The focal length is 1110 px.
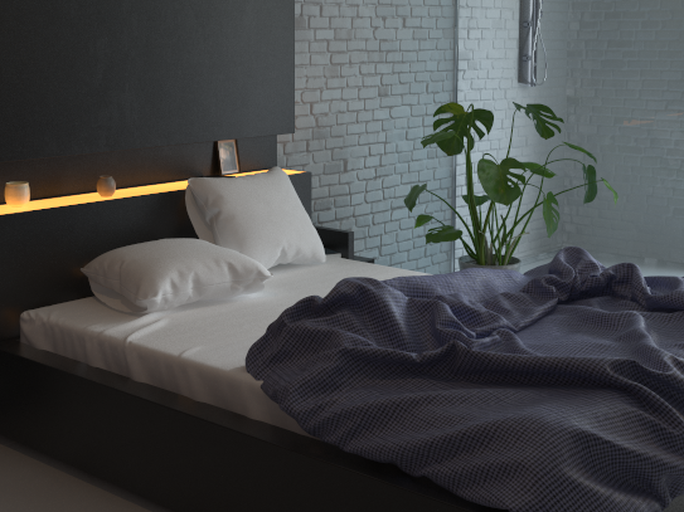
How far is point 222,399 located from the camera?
10.5 feet

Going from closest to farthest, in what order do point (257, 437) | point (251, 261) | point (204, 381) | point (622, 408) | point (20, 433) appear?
point (622, 408) < point (257, 437) < point (204, 381) < point (20, 433) < point (251, 261)

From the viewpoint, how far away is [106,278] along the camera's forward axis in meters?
3.92

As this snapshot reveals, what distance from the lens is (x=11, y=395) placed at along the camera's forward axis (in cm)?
372

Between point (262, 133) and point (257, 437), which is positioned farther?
point (262, 133)

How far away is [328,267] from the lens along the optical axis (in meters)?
4.55

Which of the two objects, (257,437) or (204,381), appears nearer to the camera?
(257,437)

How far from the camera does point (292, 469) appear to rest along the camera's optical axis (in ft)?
9.48

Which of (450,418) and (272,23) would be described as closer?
(450,418)

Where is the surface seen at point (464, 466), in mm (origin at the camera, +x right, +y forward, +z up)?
(275, 2580, -473)

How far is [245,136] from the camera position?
474 cm

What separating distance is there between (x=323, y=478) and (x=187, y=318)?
3.54 feet

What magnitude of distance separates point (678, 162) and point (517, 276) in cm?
197

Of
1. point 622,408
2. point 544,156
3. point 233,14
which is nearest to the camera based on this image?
point 622,408

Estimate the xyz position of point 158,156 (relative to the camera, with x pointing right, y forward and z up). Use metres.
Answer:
(-0.76, 4.53, 0.41)

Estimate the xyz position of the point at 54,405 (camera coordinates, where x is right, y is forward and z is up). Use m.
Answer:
(-0.91, 3.56, -0.47)

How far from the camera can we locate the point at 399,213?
597cm

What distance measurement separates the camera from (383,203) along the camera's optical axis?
5.85 meters

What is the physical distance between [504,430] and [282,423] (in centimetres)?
70

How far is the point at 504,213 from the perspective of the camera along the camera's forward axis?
613 centimetres

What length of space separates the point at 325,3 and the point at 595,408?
3151mm

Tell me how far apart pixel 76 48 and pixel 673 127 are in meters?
2.95

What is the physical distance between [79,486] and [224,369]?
672 millimetres
